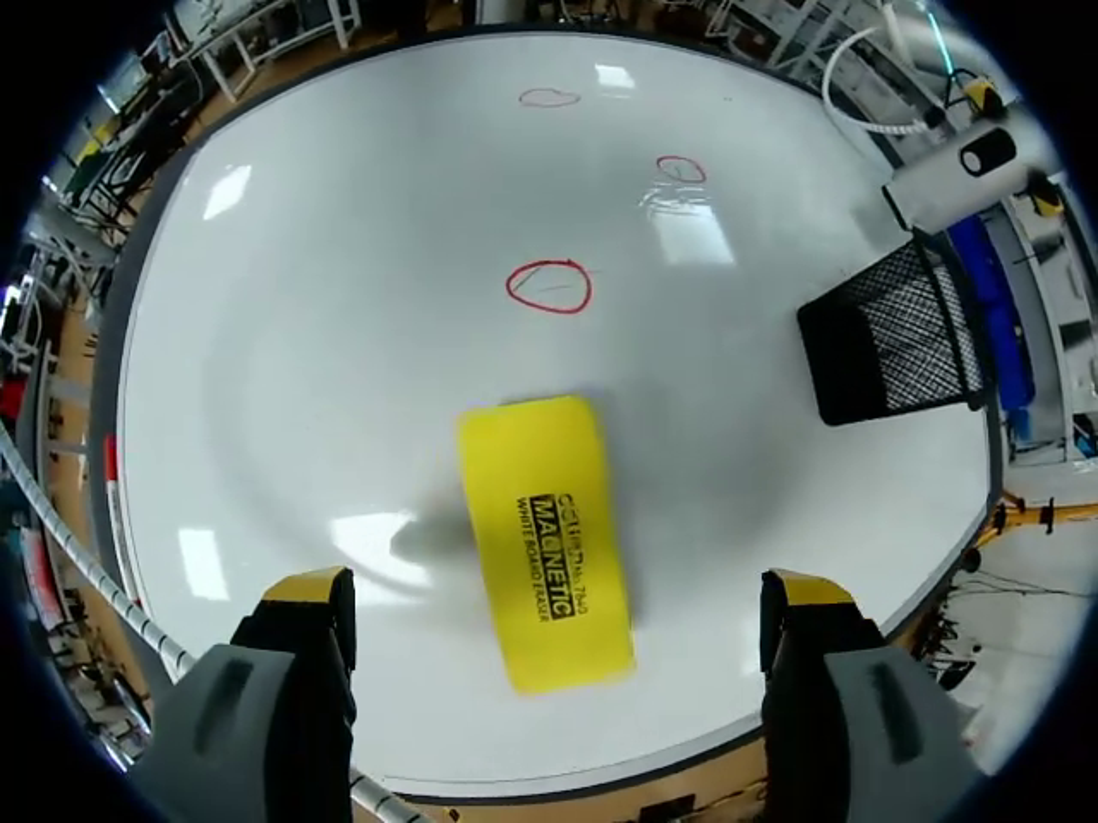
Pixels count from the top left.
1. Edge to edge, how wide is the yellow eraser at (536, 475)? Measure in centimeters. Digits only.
4.6
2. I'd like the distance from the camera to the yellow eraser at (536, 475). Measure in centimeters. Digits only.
12.0
